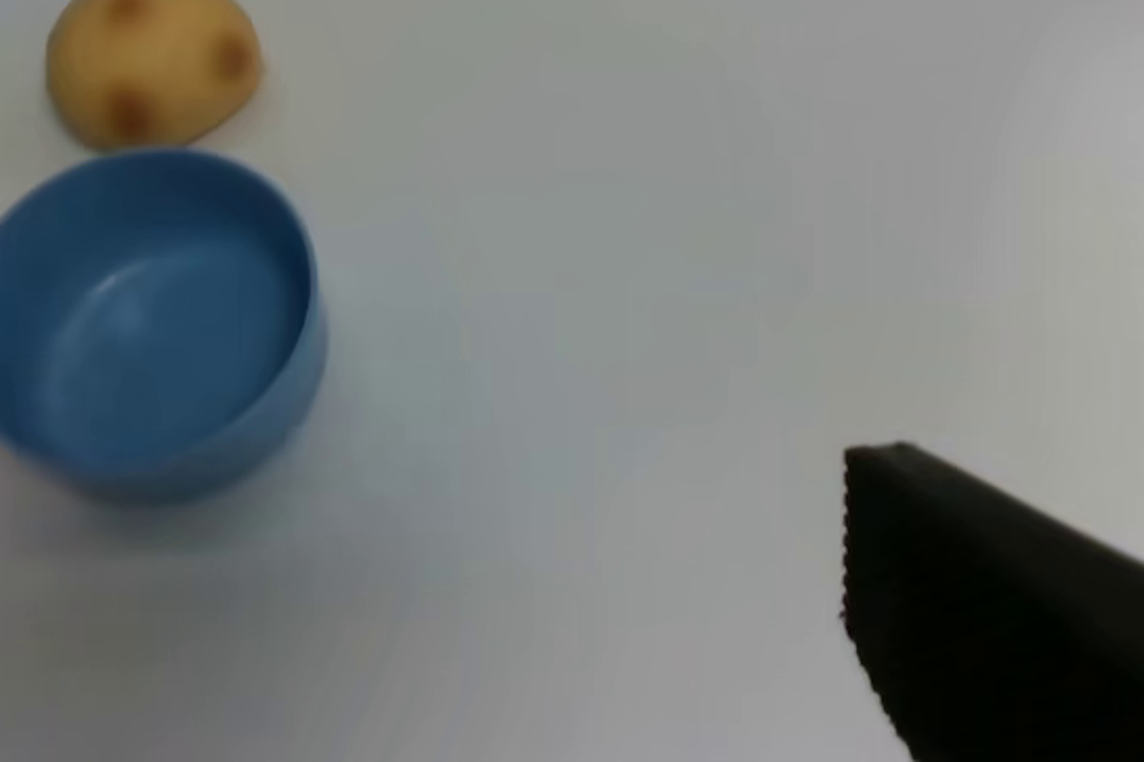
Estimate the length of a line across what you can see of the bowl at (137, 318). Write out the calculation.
True size ~ 11.7 cm
Edges: (120, 156), (158, 500)
Size in pixels = sqrt((158 - 120)**2 + (500 - 156)**2) = 346 px
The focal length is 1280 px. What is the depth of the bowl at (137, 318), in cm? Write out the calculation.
Depth = focal length * true size / size in pixels = 1280 * 11.7 / 346 = 43.3 cm
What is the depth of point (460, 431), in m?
0.433
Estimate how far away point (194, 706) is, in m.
0.392
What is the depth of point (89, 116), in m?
0.469
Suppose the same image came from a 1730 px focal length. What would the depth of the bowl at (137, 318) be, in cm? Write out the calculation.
Depth = focal length * true size / size in pixels = 1730 * 11.7 / 346 = 58.5 cm
